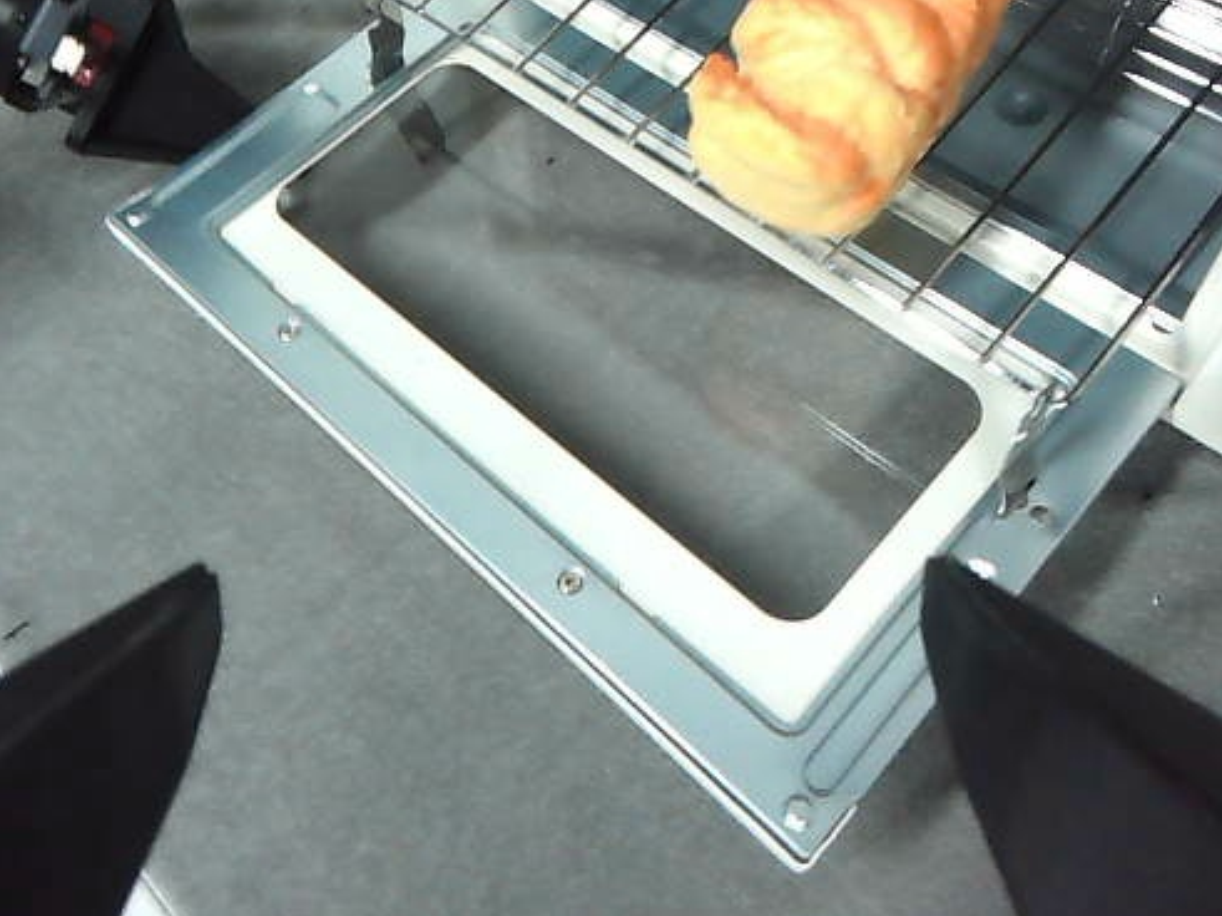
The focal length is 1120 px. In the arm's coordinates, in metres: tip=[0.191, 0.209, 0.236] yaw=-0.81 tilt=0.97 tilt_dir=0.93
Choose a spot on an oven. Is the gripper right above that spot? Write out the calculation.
Oven: at (695, 429)
Where the gripper would land: (748, 879)
Offset right in the image ≈ -0.005 m
Offset up in the image ≈ 0.129 m
Image right, in the arm's axes = (cos(yaw), sin(yaw)) = (cos(-0.81), sin(-0.81)) = (0.689, -0.724)
Image up, in the arm's axes = (-sin(yaw), cos(yaw)) = (0.724, 0.689)
Move = offset right × image right + offset up × image up = -0.005 × (0.689, -0.724) + 0.129 × (0.724, 0.689) = (0.090, 0.093) m
Target = tip + move = (0.191, 0.209) + (0.090, 0.093) = (0.281, 0.302) m
Length of the move = √(0.090² + 0.093²) = 0.129 m
Lined up (within 0.02 m)? 0.129 ≥ 0.02, so no
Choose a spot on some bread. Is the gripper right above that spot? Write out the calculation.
Bread: at (857, 51)
Where the gripper would land: (748, 879)
Offset right in the image ≈ 0.050 m
Offset up in the image ≈ 0.161 m
Image right, in the arm's axes = (cos(yaw), sin(yaw)) = (cos(-0.81), sin(-0.81)) = (0.689, -0.724)
Image up, in the arm's axes = (-sin(yaw), cos(yaw)) = (0.724, 0.689)
Move = offset right × image right + offset up × image up = 0.050 × (0.689, -0.724) + 0.161 × (0.724, 0.689) = (0.151, 0.075) m
Target = tip + move = (0.191, 0.209) + (0.151, 0.075) = (0.342, 0.284) m
Length of the move = √(0.151² + 0.075²) = 0.169 m
Lined up (within 0.02 m)? 0.169 ≥ 0.02, so no
